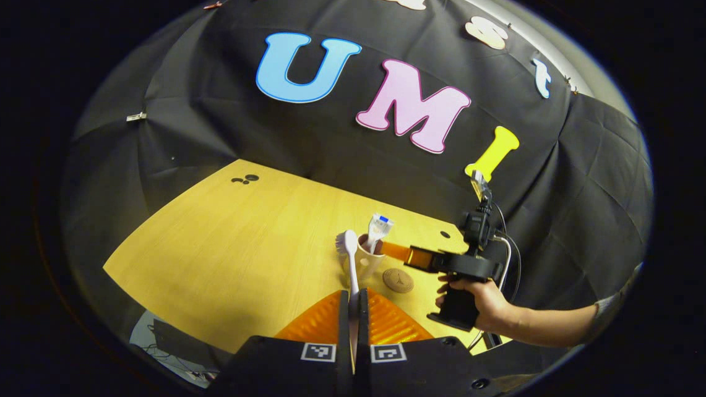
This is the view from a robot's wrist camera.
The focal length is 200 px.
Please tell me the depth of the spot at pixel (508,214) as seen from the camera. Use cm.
80.1
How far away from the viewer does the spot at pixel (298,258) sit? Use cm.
42.6
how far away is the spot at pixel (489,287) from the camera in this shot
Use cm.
18.7
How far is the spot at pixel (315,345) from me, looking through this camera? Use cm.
6.1
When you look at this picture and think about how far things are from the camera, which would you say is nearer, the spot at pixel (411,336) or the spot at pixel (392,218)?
spot at pixel (411,336)
